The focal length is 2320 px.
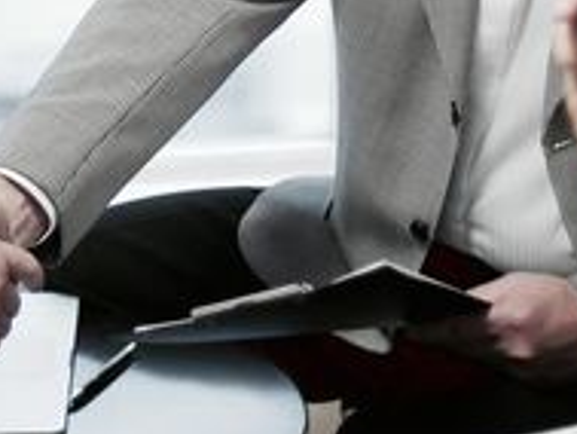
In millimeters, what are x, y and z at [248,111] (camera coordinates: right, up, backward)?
(-65, 174, -3858)

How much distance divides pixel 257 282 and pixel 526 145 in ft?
1.25

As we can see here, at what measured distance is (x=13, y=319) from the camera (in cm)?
227

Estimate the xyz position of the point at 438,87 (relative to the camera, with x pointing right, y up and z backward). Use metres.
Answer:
(0.15, 0.13, -2.41)

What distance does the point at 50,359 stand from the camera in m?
2.25

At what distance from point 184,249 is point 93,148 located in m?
0.26

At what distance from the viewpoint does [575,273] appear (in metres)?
2.39

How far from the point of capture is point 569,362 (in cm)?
227

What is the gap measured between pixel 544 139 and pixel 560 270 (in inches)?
5.7

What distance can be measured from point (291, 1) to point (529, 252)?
0.38m

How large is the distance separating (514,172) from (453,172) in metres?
0.06

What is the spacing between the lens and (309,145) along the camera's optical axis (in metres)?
3.82

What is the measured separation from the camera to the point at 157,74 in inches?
96.8

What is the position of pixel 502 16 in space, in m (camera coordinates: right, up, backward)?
(0.22, 0.20, -2.41)

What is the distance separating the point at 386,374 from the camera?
241 centimetres

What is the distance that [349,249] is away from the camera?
8.32 feet

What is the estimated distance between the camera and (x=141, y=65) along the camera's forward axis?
2.45 metres

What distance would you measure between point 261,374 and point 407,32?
0.40m
